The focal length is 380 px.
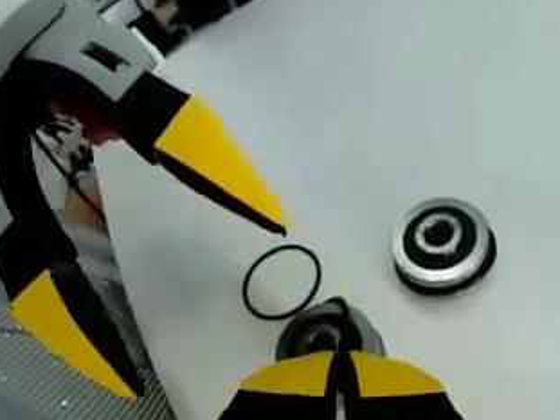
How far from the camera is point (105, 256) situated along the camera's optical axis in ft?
1.022

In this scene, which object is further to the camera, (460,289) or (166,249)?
(166,249)

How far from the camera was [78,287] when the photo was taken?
0.363 ft

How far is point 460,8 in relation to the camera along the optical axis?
0.931 ft

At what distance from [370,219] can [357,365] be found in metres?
0.104

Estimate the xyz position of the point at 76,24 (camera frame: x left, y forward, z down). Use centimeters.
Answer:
(8.5, 12.5, -7.0)

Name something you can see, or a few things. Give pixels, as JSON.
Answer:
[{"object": "loose black rubber ring", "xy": [281, 282]}]

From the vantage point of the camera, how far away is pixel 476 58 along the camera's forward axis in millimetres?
230

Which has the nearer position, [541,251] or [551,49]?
[541,251]

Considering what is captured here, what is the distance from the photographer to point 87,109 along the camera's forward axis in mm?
137

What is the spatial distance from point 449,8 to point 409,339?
0.986 ft

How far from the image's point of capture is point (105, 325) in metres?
0.110

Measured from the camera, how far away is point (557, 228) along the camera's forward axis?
0.136 meters

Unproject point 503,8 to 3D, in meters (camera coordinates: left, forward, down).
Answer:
(-0.191, 0.256, -0.175)

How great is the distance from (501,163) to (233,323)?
0.161m

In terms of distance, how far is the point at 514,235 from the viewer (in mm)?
145

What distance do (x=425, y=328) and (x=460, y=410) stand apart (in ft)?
0.124

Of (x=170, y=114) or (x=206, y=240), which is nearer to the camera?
(x=170, y=114)
